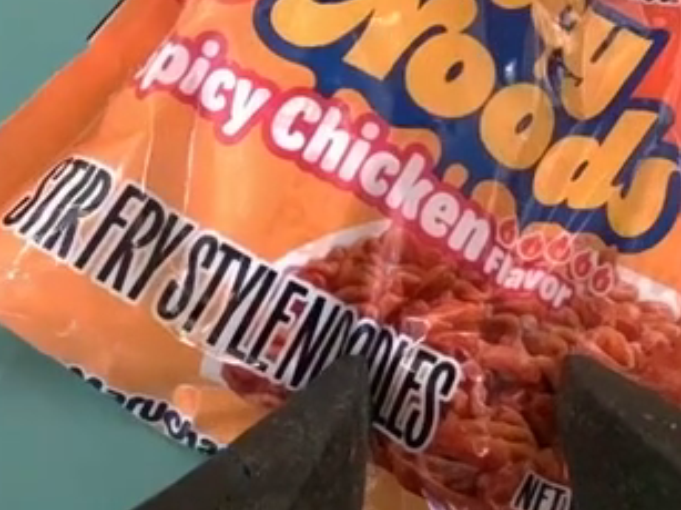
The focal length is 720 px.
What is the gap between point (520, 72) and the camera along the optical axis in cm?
10.7

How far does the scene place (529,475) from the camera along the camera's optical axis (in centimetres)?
9.6

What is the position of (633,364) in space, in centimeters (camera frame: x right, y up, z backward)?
(4.2, -1.6, -10.0)

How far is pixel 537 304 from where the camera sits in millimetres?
101

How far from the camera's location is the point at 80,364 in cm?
9.9

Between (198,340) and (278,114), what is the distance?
3.4 cm

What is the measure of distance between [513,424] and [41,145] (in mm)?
78

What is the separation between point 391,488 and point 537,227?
0.141ft

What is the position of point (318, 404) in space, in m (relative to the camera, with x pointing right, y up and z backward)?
(-0.003, -0.018, -0.088)

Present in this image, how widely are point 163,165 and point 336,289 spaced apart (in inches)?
1.17

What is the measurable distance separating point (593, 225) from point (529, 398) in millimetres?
28

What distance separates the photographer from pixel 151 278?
100 mm

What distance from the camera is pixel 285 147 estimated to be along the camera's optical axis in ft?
0.337

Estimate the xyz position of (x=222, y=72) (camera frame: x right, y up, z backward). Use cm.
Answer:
(-1.7, 2.6, -10.6)

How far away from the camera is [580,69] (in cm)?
10.9

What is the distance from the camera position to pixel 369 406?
0.099m

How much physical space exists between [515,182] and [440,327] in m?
0.025

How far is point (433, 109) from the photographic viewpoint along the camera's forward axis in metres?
0.104
